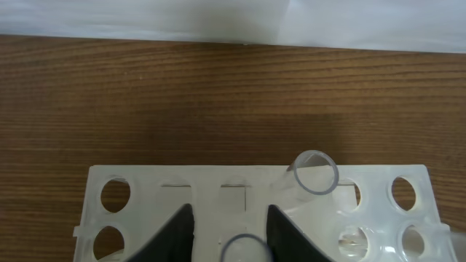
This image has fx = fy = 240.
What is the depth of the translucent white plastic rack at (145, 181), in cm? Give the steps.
Actual size ≈ 18.4 cm
Edges: (84, 206), (435, 206)
Apparent size = 435 - 84 = 351 px
Distance from the camera = focal length × actual size / apparent size = 240 × 18.4 / 351 = 12.6 cm
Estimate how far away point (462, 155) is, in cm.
22.4
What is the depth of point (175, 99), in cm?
23.5
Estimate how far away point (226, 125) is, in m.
0.227
